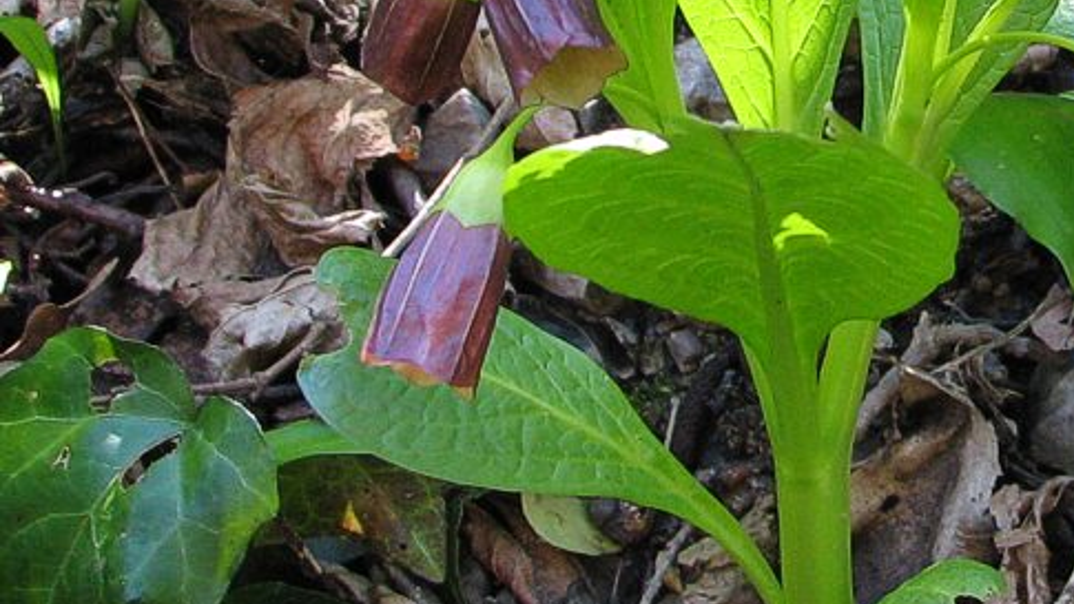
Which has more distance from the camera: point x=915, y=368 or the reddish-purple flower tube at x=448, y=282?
point x=915, y=368
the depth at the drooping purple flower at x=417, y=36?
11.1 inches
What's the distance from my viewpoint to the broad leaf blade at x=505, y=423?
12.4 inches
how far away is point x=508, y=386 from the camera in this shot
12.5 inches
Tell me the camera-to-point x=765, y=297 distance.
11.1 inches
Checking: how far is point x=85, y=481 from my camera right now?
14.4 inches
